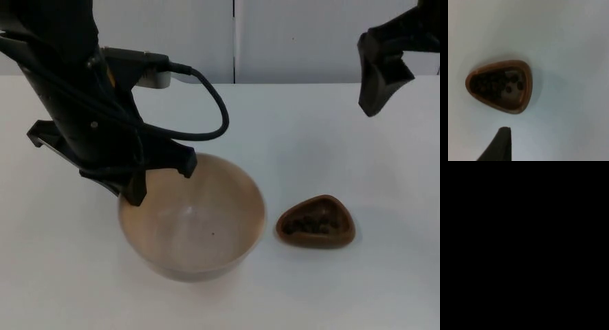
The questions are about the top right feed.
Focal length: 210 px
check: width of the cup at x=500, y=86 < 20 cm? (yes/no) yes
